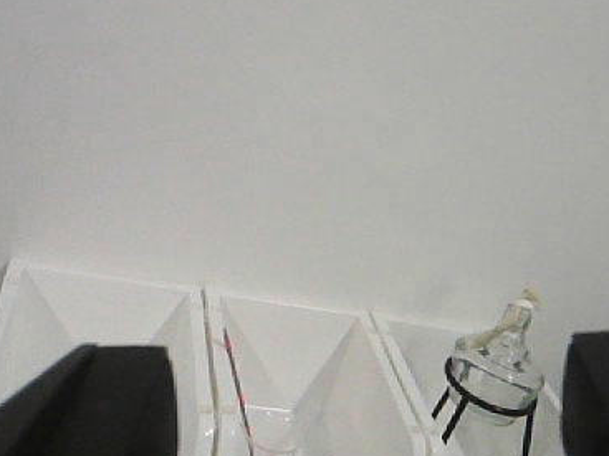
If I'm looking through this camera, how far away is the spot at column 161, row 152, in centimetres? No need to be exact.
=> Depth: 67 centimetres.
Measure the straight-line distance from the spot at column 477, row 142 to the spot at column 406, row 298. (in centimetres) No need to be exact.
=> The distance is about 17 centimetres.
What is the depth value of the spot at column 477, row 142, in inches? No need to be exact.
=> I'd estimate 28 inches.
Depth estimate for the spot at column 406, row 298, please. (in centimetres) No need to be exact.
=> It's 78 centimetres away.
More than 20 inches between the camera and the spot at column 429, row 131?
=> yes
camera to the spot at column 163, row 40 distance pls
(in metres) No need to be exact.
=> The depth is 0.63 metres.
